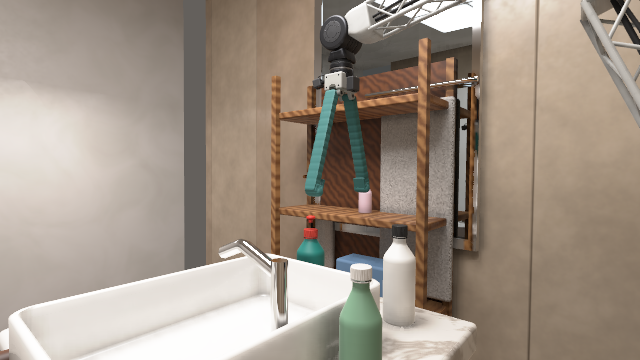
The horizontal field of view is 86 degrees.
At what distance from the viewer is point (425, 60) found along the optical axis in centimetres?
114.0

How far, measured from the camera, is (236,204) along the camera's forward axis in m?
2.31

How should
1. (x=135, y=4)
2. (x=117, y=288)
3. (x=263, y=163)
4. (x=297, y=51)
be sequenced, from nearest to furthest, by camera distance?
1. (x=117, y=288)
2. (x=297, y=51)
3. (x=263, y=163)
4. (x=135, y=4)

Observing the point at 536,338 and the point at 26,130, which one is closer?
the point at 536,338

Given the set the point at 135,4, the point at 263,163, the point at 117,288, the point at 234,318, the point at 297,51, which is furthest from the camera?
the point at 135,4

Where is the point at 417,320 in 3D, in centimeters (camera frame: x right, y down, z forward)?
(20.4, 29.4, 72.3)

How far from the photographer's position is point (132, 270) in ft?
8.67

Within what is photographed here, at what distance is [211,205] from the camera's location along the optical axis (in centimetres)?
250.5

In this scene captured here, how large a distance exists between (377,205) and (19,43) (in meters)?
2.36

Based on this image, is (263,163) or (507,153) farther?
(263,163)

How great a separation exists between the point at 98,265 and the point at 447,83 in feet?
8.40

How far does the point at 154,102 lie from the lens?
2.74 m

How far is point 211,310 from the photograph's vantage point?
0.73m

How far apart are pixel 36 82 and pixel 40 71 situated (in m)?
0.08

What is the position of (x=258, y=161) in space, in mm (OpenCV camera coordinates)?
(-384, -116, 2158)

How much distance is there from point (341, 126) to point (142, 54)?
1892 mm

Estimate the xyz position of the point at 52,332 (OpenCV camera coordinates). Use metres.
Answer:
(-0.405, 0.231, 0.523)

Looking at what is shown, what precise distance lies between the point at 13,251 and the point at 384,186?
2.28m

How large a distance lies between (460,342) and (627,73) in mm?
532

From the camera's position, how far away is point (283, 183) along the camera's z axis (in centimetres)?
201.6

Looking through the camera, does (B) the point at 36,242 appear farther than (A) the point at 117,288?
Yes

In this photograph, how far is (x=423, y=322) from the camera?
714 millimetres

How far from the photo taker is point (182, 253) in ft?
9.68
